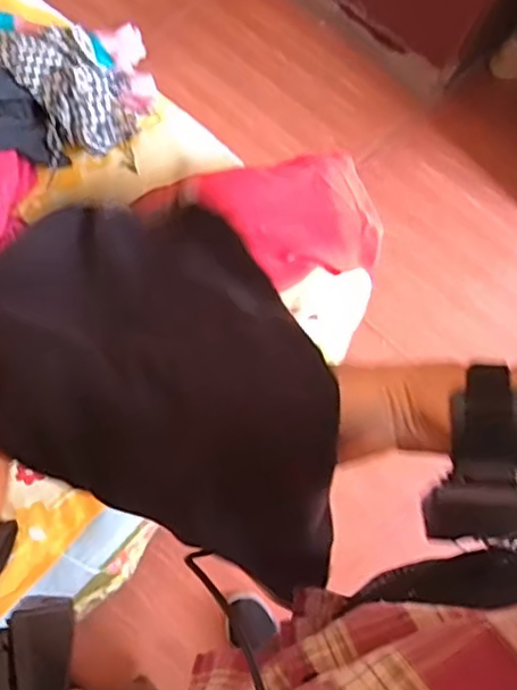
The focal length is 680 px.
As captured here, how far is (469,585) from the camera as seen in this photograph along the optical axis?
44.3cm

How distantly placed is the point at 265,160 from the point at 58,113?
0.746 m

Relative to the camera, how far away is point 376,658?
0.267m

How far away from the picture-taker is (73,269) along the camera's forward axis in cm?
44.1

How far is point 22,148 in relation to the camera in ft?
3.126

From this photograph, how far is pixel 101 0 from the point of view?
1796 millimetres

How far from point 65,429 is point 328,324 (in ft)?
2.173

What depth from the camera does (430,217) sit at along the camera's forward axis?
1694 millimetres

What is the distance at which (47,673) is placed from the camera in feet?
1.053

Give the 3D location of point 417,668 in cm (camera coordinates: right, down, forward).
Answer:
(5.7, 12.2, 25.4)

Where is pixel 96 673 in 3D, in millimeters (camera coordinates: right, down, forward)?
(-306, 613, 1175)

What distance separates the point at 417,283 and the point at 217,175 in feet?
2.830

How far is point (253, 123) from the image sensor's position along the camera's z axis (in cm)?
170.7

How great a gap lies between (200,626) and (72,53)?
38.48 inches

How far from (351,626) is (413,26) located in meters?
1.596

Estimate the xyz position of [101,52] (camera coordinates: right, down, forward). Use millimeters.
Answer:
(-248, -438, 1052)

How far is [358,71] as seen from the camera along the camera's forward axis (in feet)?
5.940
